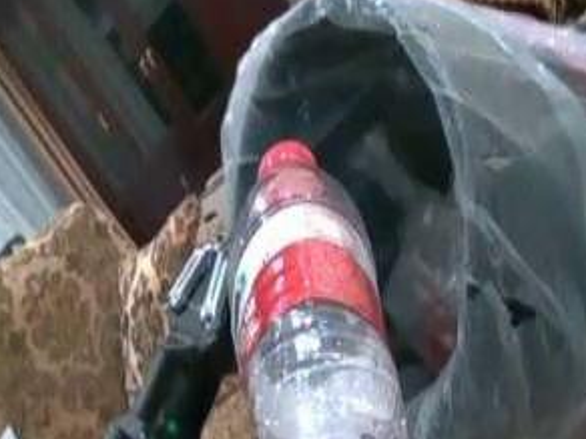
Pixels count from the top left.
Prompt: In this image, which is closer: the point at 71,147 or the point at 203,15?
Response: The point at 203,15

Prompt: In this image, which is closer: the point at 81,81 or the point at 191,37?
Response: The point at 191,37

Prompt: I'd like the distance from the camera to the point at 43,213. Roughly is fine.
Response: Approximately 3.9 m

